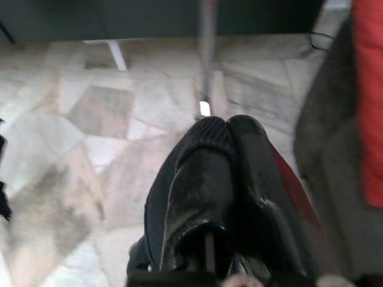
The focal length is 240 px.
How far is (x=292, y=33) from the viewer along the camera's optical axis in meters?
0.883

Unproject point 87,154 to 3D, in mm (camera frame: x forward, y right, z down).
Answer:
(907, -390, 53)

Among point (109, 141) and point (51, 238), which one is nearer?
point (51, 238)

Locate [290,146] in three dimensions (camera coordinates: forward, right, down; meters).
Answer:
(0.871, 0.356, 0.021)

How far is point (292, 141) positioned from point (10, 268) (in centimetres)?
98.2

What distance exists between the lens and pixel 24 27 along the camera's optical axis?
35.15 inches

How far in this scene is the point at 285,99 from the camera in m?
0.992

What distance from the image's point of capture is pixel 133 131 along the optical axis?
952 mm

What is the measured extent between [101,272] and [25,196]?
38.6 cm

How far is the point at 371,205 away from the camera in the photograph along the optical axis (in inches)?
15.58

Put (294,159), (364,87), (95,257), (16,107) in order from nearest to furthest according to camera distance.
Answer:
1. (364,87)
2. (95,257)
3. (294,159)
4. (16,107)

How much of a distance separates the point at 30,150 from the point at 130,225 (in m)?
0.505

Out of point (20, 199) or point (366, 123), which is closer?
point (366, 123)

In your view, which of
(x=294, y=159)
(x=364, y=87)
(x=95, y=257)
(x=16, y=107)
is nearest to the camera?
(x=364, y=87)

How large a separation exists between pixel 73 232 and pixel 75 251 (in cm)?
5.8

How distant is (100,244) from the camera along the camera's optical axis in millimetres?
736

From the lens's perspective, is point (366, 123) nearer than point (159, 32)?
Yes

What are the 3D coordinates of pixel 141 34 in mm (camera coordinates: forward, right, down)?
(902, -184, -393)

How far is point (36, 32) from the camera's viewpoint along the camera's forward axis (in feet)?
2.969

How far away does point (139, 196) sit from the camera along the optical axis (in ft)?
2.663

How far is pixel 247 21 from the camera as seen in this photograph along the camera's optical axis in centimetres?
85.3

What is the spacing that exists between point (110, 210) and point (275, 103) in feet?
2.402

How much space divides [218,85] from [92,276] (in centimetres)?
82.7
